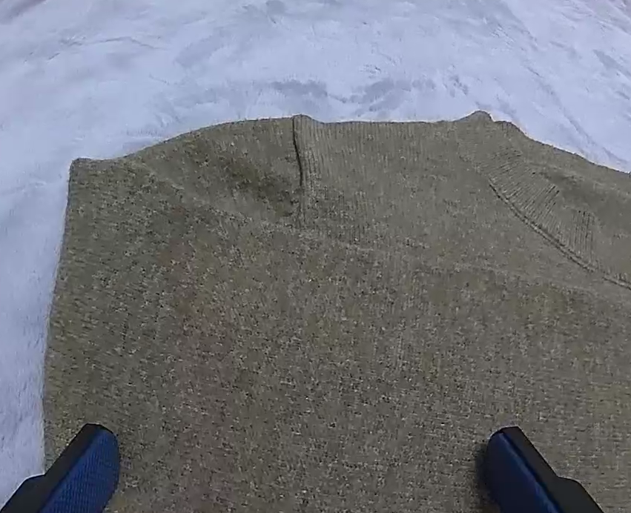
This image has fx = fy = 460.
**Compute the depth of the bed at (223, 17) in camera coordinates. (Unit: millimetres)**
~267 mm

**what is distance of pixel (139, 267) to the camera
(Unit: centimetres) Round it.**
~13 cm

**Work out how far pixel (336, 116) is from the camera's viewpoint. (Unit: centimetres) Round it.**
~21 cm

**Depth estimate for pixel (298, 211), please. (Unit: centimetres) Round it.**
~15 cm

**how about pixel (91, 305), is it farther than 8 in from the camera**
no

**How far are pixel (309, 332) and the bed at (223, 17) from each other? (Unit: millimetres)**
~237 mm

